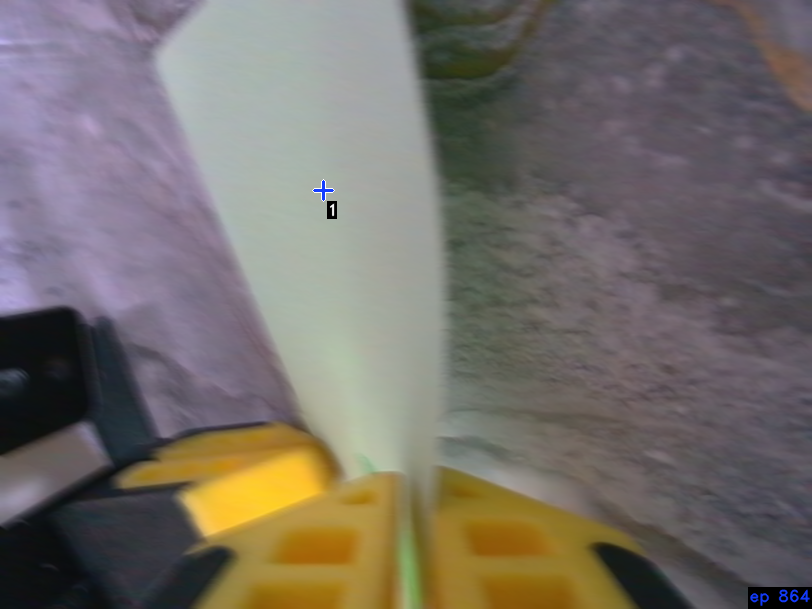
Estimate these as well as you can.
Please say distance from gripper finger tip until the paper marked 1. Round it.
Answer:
around 7 cm
